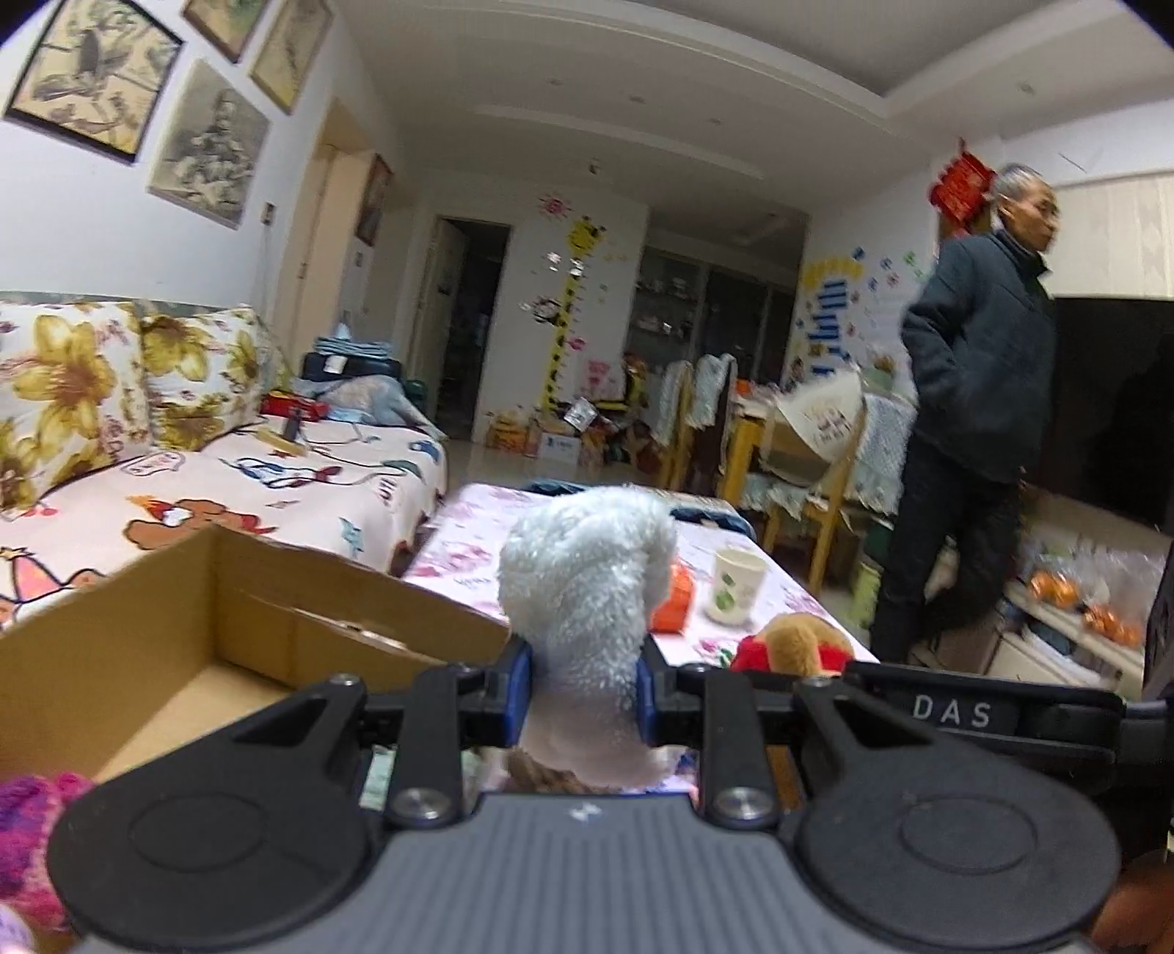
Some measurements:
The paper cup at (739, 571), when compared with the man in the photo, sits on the left.
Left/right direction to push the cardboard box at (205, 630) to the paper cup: right.
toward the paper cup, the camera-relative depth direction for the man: closer
